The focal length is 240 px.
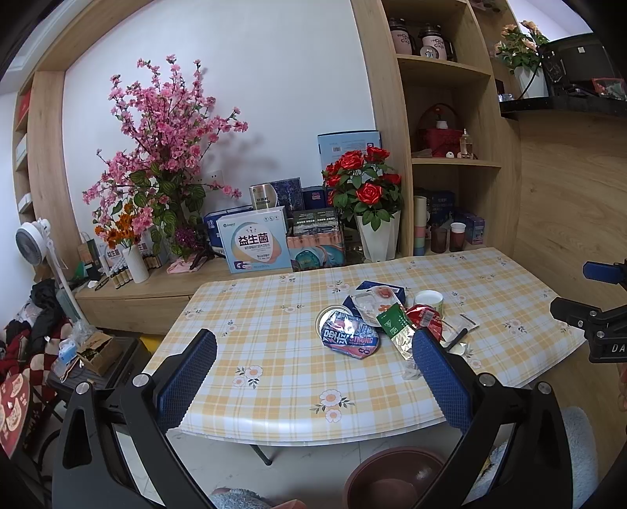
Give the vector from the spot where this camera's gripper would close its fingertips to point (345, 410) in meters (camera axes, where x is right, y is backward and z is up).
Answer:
(0.057, -0.220, -0.221)

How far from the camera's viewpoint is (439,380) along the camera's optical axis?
0.080 metres

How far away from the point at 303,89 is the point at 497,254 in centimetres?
109.8

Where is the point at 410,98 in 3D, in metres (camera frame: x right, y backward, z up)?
(0.454, -0.862, 0.748)

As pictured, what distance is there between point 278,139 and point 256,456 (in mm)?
1322

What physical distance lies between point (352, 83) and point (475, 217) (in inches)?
32.89

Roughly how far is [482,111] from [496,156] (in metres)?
0.201

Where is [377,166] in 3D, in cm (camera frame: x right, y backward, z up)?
(21.4, -72.1, 30.4)

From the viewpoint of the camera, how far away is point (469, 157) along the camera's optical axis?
0.745 meters

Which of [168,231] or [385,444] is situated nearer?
[385,444]

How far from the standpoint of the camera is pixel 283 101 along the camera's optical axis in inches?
36.91

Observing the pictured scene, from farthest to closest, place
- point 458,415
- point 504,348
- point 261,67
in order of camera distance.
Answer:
1. point 261,67
2. point 504,348
3. point 458,415

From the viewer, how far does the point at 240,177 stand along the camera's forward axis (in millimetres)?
1096

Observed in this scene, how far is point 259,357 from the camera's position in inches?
19.53

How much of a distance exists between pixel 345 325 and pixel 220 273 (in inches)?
27.46

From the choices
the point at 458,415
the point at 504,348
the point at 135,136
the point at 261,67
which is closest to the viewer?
the point at 458,415

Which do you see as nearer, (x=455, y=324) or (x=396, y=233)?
(x=455, y=324)

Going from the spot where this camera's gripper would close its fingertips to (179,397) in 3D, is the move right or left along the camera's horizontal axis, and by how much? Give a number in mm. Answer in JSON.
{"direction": "left", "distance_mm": 50}

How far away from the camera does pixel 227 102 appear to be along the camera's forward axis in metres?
0.933

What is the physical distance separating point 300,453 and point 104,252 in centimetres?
160.8

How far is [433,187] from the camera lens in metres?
1.037

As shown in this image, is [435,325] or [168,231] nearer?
[435,325]

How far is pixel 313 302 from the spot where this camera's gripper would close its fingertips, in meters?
0.544

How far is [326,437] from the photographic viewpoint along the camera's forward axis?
0.319 meters

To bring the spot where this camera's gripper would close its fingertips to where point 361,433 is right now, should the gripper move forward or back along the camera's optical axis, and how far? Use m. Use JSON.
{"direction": "forward", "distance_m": 0.185}

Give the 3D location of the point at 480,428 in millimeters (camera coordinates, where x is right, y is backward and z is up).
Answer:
(49, -44, -49)

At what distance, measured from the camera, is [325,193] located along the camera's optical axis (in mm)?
1011
